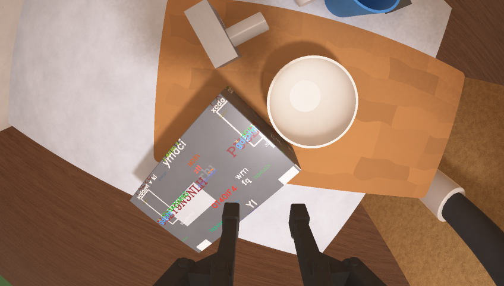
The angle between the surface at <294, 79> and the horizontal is 40°.
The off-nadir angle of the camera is 20°.
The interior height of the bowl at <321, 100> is 0.057 m.
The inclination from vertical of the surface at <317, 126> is 38°.
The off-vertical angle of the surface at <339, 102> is 35°.
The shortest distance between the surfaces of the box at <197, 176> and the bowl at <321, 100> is 0.009 m.
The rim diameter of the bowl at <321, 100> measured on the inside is 0.110 m.
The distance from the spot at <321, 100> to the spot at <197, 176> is 0.204 m.
